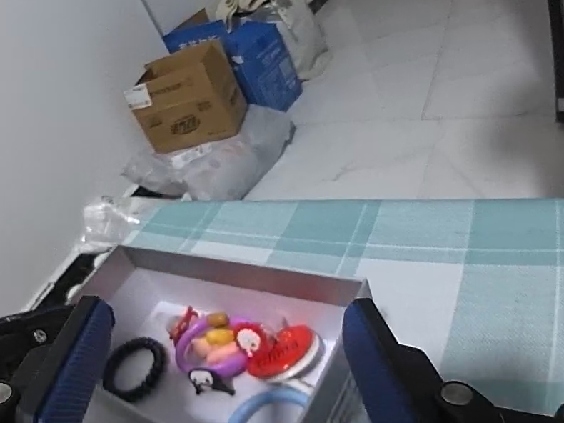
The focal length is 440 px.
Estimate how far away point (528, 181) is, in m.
0.764
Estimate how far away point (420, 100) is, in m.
1.170
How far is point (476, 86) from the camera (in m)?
1.100
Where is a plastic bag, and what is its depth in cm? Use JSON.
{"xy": [218, 171], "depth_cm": 109.4}
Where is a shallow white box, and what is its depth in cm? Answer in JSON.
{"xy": [147, 287], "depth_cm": 31.7}
